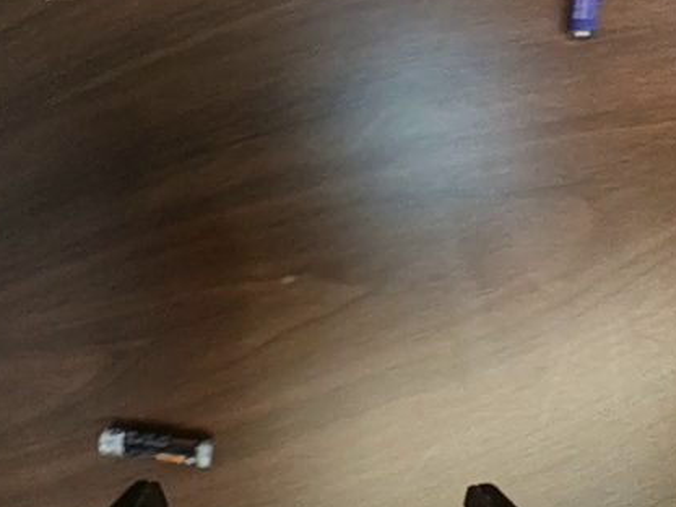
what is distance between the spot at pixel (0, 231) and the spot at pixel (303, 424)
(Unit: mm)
roughly 135 millimeters

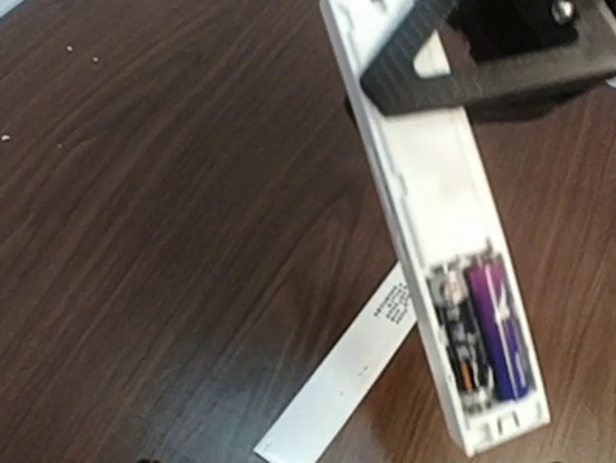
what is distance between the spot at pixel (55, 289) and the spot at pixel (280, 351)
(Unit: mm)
roughly 143 millimeters

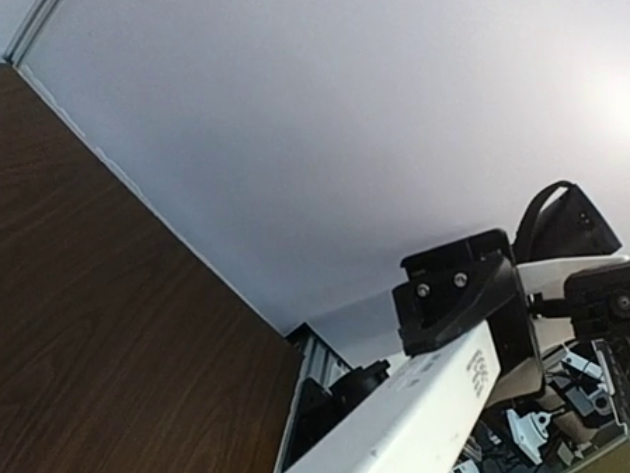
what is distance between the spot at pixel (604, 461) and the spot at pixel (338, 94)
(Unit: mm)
roughly 2867 millimeters

